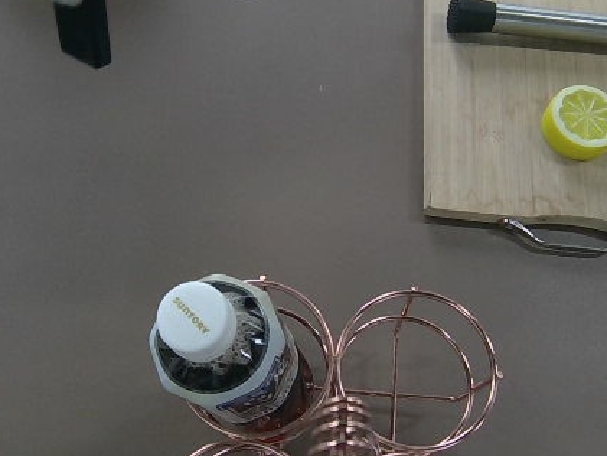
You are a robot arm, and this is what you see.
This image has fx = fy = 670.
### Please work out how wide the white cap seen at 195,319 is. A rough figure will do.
4 cm

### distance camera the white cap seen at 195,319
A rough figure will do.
29 cm

